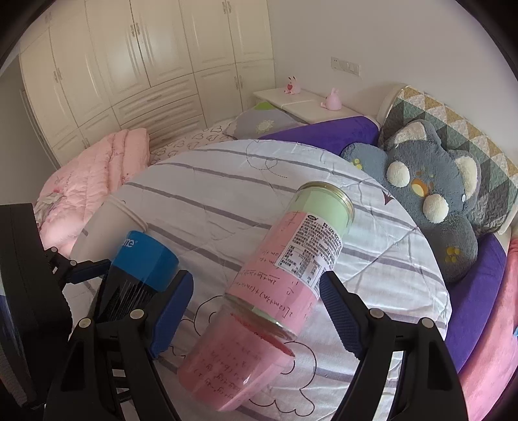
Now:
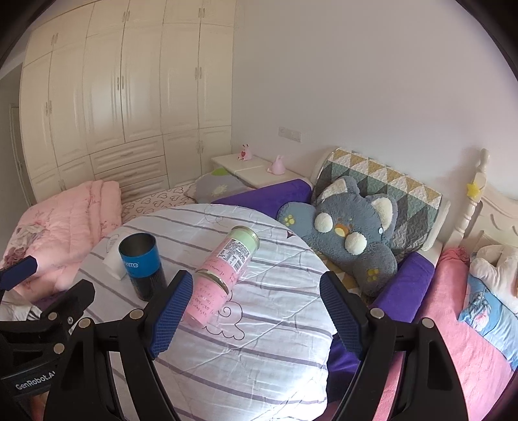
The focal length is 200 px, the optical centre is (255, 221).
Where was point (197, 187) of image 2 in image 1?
[238, 124]
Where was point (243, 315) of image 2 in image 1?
[317, 371]
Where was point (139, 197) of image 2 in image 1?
[172, 140]
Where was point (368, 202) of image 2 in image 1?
[452, 159]
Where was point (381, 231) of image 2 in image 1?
[464, 198]
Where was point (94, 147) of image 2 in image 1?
[116, 98]
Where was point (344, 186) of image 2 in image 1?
[423, 131]
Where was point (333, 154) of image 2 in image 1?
[403, 92]
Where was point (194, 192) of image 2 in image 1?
[235, 129]
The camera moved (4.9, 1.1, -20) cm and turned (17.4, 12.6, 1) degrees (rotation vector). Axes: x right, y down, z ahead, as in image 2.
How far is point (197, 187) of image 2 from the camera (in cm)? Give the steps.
Same point in image 1: (238, 124)
Lens distortion: too large to triangulate
Depth by eye ≈ 142.9 cm
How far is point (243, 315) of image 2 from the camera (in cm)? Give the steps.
Same point in image 1: (317, 371)
Lens distortion: too large to triangulate
Depth by eye ≈ 29.4 cm
